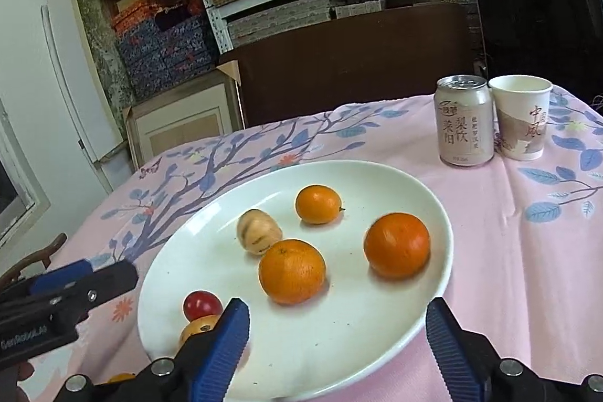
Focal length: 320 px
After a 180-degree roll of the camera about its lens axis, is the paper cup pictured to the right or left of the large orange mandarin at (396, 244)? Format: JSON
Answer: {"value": "left"}
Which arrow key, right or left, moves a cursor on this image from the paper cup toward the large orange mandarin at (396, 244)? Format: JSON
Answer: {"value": "left"}
